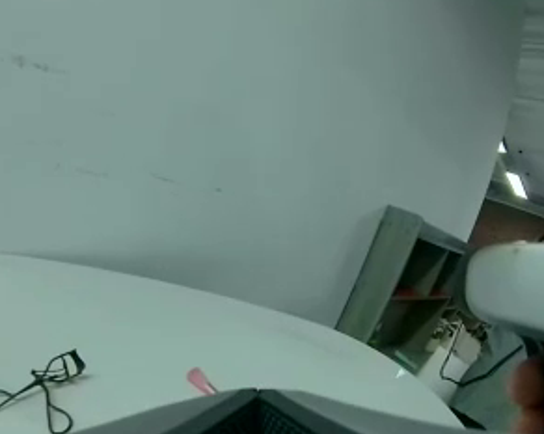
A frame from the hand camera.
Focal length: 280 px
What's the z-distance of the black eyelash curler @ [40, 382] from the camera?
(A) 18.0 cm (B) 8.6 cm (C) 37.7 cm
A
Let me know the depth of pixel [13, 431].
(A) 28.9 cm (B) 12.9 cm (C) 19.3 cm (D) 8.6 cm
B
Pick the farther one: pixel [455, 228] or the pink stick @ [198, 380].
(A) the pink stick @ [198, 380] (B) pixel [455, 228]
B
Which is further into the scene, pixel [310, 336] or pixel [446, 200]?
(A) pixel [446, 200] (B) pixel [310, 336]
A
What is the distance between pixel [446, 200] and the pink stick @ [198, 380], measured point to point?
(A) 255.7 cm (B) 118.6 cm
B
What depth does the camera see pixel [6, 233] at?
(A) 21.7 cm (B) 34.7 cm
B
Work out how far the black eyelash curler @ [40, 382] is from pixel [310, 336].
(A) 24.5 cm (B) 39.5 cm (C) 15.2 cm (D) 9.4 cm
B
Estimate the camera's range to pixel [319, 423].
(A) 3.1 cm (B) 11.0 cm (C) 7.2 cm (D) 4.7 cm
C
